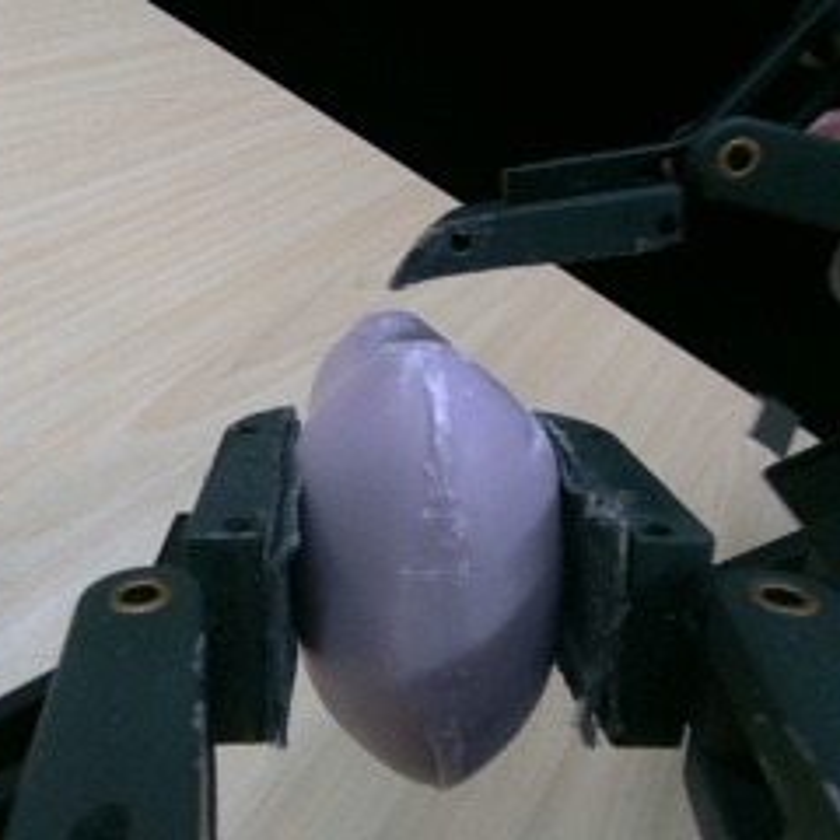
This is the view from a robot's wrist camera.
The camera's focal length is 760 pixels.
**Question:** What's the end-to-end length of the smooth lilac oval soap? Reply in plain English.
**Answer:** I make the smooth lilac oval soap about 0.049 m.

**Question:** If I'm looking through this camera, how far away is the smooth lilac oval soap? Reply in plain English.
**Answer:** Depth: 0.076 m.

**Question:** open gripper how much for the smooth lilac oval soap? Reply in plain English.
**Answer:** About 0.028 m.

